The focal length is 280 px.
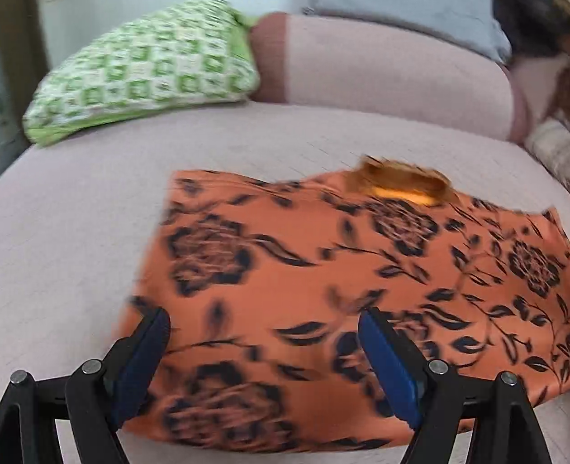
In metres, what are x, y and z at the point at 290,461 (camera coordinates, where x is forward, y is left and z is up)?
(0.116, -0.006, -0.127)

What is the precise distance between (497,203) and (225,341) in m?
0.381

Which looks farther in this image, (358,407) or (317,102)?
(317,102)

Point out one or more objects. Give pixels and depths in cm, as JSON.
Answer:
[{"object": "orange flowered garment", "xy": [354, 287], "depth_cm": 17.9}, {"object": "pale ribbed bed", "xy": [37, 264], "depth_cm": 19.2}]

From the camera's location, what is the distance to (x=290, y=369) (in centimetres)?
14.3

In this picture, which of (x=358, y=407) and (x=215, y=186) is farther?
(x=215, y=186)

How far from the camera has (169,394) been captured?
0.124 m

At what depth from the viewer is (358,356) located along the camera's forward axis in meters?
0.147

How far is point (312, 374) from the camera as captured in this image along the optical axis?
141 mm

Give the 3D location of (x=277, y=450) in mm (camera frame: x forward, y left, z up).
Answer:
(109, 1, -109)

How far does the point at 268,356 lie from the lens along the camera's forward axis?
14.8 centimetres

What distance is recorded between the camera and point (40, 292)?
16.8 cm

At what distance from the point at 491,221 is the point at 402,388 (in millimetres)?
268

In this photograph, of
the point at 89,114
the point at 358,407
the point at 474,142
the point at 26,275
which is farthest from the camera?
the point at 474,142

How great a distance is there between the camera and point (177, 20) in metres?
0.426

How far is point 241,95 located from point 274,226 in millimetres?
375

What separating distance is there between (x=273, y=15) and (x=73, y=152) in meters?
0.568

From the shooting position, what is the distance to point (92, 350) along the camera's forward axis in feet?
0.459
